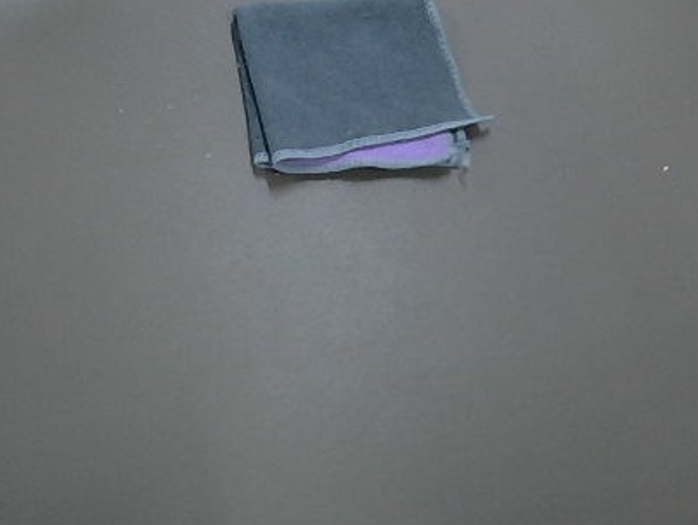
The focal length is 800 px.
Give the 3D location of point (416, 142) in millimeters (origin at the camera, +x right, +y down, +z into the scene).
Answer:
(38, -67, 456)

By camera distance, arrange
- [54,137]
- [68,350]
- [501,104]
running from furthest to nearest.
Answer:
[501,104] > [54,137] > [68,350]

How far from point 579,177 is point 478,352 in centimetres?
13.3

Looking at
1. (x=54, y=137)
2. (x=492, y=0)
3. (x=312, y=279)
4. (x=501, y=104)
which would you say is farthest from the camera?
(x=492, y=0)

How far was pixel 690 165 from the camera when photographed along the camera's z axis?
48.2cm

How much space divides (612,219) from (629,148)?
55 mm

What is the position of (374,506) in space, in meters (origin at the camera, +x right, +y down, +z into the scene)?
(0.012, 0.110, 0.355)

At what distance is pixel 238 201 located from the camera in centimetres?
43.2

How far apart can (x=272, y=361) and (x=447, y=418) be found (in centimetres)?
8.9

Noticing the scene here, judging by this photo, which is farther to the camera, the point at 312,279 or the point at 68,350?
the point at 312,279

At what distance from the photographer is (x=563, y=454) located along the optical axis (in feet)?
1.24

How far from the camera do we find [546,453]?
37.8 cm

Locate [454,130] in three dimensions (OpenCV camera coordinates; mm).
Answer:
(60, -75, 465)

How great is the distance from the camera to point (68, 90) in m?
0.46

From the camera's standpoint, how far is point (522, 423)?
38.4 cm

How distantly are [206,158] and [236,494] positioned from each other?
0.616ft

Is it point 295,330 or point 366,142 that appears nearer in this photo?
point 295,330

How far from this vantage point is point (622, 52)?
1.719 feet

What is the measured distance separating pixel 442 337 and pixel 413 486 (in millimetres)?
79

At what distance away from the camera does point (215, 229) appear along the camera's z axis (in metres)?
0.42

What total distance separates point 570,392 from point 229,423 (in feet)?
0.55

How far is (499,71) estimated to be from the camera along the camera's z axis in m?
0.50

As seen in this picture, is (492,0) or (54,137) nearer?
(54,137)
